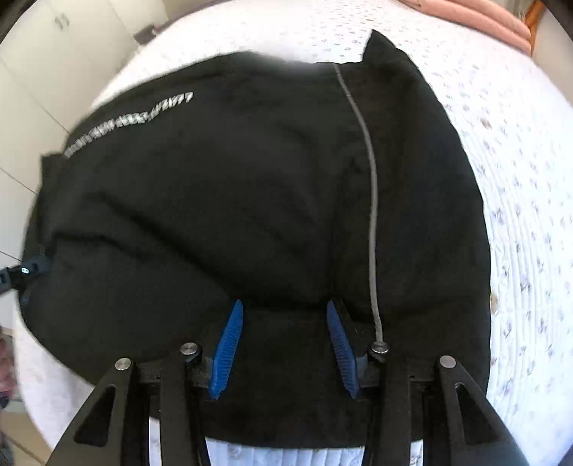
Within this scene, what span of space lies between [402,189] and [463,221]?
45 millimetres

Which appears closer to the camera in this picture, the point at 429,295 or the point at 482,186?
the point at 429,295

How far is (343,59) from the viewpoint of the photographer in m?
0.308

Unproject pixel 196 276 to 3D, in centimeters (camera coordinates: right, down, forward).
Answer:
(-5.3, 2.5, 12.8)

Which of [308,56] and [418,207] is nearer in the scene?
[418,207]

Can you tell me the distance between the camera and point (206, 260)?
127 millimetres

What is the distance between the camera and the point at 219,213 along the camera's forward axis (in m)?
0.131

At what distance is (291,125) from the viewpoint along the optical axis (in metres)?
0.147

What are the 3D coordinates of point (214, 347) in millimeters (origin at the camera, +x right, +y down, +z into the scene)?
(-28, 43, 79)

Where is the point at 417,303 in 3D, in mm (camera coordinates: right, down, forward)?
(72, 37, 109)

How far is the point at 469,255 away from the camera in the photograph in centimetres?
10.7

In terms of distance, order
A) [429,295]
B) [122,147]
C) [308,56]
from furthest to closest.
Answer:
[308,56]
[122,147]
[429,295]

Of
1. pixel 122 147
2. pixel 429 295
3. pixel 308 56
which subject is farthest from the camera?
pixel 308 56

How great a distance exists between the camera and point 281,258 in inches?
4.97

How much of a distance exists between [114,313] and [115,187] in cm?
8.9

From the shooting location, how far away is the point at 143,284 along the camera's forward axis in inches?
4.82

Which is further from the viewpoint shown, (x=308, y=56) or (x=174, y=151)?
(x=308, y=56)

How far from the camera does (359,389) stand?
0.205 ft

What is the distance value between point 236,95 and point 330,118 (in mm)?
76

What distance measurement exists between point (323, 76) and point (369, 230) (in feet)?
0.457

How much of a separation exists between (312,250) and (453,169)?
106 mm

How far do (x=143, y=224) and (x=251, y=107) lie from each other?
11.2 centimetres

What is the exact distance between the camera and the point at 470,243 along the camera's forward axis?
0.355ft
